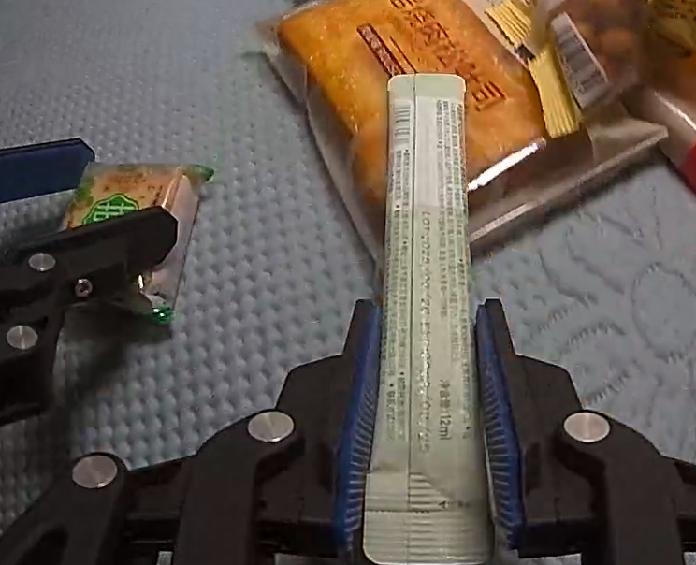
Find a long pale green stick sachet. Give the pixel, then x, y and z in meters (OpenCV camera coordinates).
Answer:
(425, 215), at (0.018, -0.016, 0.133)

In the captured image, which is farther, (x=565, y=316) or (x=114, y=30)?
(x=114, y=30)

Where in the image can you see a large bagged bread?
(458, 82)

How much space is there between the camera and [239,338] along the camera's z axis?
6.74 inches

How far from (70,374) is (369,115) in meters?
0.129

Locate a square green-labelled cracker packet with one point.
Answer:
(116, 201)

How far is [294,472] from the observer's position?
0.077 meters

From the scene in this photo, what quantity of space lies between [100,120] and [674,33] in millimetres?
223

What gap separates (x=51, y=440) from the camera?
0.166m

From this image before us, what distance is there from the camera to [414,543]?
96 millimetres

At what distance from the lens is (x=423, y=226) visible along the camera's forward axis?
132mm

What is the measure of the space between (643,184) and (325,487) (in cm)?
14.9

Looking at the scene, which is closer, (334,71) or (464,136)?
(464,136)

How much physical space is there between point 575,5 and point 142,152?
165 millimetres

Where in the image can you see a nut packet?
[659,9]

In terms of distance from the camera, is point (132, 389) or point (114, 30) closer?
point (132, 389)

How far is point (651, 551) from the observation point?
0.175 ft

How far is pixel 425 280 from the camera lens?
0.124 m

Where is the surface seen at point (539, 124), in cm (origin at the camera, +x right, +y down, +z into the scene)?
(5.6, -4.5, 15.7)

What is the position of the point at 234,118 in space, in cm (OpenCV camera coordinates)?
(-4.4, -6.1, 21.2)

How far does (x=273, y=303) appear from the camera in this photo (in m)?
0.174
